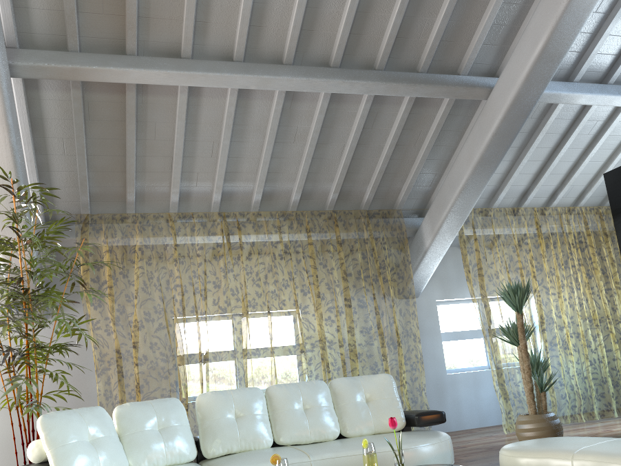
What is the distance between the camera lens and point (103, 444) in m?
3.48

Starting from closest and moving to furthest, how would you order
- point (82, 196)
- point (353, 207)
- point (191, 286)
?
point (82, 196) < point (353, 207) < point (191, 286)

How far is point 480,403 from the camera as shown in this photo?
763 cm

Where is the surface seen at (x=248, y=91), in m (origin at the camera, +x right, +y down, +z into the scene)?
(-0.55, -1.25, 5.41)

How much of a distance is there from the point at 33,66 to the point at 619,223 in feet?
18.5

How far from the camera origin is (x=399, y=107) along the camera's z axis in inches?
234

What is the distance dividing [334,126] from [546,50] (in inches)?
78.5

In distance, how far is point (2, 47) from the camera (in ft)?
13.6

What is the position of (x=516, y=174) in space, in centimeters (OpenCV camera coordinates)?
(237, -67, 707)

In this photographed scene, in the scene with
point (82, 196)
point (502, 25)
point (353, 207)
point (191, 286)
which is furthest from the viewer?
point (191, 286)

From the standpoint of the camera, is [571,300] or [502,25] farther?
[571,300]

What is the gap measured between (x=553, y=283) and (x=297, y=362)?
620 centimetres

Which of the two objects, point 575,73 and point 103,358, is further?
point 103,358

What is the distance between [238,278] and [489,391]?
5.71 meters

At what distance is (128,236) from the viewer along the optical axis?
11820 mm

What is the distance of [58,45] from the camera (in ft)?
15.4

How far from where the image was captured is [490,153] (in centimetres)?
589

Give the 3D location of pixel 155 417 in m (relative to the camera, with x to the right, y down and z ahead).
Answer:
(-0.98, 1.16, 3.85)

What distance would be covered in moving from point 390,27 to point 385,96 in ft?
2.59

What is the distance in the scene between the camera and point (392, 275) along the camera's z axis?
11.9 metres

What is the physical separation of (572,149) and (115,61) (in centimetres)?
510

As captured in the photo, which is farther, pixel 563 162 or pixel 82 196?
pixel 563 162

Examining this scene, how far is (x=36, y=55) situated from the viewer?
14.9 ft
